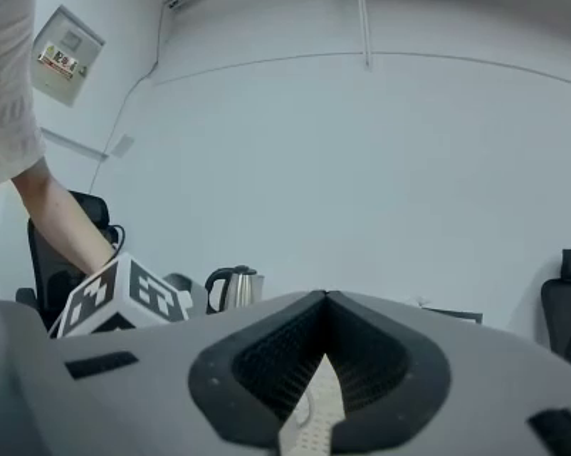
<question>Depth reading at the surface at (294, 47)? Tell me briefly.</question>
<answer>Looks like 42.2 inches.</answer>
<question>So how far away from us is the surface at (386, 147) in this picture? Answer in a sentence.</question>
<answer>I'd say 34.9 inches.</answer>
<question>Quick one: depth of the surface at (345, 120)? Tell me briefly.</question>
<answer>37.7 inches or so.</answer>
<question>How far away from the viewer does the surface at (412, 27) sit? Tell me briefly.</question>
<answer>Looks like 32.5 inches.</answer>
